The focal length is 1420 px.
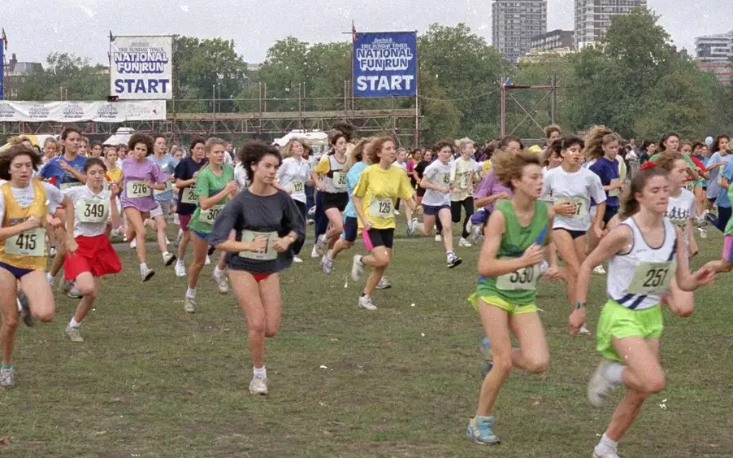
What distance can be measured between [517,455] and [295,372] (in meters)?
3.65

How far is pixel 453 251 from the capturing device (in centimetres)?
2280

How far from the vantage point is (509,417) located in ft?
32.9

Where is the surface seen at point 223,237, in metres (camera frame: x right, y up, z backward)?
(-1.07, -0.06, -10.74)

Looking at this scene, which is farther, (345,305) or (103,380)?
(345,305)

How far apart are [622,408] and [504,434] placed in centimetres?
137

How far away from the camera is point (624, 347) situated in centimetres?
809

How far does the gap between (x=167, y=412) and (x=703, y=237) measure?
20.4 meters

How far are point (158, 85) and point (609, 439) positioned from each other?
61249mm

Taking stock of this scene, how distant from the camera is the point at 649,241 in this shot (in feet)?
27.2

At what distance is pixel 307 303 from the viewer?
1725cm

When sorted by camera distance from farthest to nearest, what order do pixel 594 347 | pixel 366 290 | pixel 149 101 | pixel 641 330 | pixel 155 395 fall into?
pixel 149 101 > pixel 366 290 > pixel 594 347 > pixel 155 395 > pixel 641 330

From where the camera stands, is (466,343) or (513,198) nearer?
(513,198)

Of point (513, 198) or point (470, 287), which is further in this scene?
point (470, 287)

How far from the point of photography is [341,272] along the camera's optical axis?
21.7 meters

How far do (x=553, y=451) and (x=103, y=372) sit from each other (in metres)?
4.73

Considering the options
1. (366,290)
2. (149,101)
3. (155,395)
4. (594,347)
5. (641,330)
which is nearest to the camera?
(641,330)

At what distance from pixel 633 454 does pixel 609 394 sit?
2370 millimetres

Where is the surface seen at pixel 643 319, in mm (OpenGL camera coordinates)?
(1619, -527, -8247)

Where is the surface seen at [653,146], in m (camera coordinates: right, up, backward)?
(6.93, 1.99, -34.14)

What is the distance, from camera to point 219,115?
70094mm

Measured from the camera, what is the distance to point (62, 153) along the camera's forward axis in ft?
63.9

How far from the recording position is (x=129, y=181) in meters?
20.0
